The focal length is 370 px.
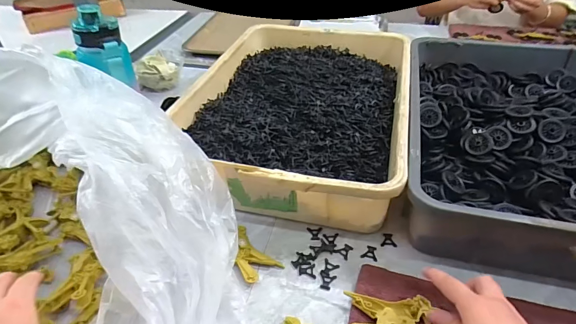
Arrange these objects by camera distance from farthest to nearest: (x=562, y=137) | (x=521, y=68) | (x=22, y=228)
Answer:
(x=521, y=68)
(x=562, y=137)
(x=22, y=228)

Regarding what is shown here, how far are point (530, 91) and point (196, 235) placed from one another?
2.292 feet

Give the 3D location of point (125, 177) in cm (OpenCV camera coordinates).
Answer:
(-16.0, 1.5, 36.7)

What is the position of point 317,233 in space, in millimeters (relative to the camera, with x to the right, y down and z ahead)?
(39, 96, 500)

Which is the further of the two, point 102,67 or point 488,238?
point 102,67

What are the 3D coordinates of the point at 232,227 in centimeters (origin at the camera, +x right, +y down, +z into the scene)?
(-6.4, 7.5, 42.9)

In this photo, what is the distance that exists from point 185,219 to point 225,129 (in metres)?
0.22

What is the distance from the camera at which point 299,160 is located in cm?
54.7

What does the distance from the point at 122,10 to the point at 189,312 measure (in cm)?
117.3

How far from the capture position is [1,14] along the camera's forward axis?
3.910 ft

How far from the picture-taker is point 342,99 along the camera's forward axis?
0.65 m

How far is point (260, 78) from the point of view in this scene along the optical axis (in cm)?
71.2

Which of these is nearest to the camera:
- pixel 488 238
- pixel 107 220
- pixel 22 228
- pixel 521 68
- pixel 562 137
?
pixel 107 220

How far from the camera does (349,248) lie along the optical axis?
47.9 cm

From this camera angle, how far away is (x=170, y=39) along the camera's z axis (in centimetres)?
108.4

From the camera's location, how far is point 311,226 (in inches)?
20.07

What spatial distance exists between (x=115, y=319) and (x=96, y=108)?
225 mm

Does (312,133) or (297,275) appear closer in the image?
(297,275)

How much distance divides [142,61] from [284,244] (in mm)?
553

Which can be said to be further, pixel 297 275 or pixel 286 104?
pixel 286 104

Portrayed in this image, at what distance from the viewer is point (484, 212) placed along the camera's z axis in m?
0.40

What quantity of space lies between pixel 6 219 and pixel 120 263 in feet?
0.87

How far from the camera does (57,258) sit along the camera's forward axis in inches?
18.57
